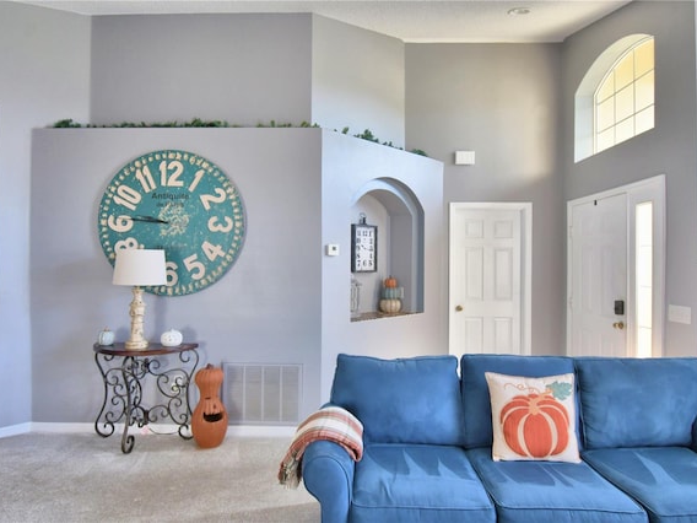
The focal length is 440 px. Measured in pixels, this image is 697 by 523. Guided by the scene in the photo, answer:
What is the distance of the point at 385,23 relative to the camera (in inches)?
161

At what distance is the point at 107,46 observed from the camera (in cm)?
376

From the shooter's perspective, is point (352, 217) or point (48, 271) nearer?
point (48, 271)

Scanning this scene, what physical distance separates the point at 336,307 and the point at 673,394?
7.35 ft

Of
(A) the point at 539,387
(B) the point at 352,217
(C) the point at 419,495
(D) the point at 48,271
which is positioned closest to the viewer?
(C) the point at 419,495

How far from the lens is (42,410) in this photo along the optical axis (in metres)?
3.49

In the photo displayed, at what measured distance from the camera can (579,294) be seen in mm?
4236

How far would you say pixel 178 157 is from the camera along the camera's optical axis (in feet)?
11.4

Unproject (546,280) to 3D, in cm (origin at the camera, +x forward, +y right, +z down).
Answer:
(452, 205, 20)

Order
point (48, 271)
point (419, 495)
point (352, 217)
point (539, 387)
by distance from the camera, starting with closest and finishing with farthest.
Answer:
point (419, 495) < point (539, 387) < point (48, 271) < point (352, 217)

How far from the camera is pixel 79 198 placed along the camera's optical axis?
3487 mm

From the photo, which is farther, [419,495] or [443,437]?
[443,437]

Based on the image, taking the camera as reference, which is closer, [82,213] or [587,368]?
[587,368]

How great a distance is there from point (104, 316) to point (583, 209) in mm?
4348

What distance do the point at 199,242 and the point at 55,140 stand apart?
4.67ft

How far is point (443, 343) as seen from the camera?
4.46 metres

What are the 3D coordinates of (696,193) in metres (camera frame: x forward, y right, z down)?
(2.87, 2.28, -0.45)

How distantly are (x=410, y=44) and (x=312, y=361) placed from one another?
10.9 ft

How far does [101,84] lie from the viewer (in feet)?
12.3

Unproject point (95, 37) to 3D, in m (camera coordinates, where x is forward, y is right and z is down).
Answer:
(3.76, -2.18, -1.93)

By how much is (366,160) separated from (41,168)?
264 cm

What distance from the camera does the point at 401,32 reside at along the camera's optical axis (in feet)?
14.0

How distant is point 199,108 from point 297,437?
118 inches
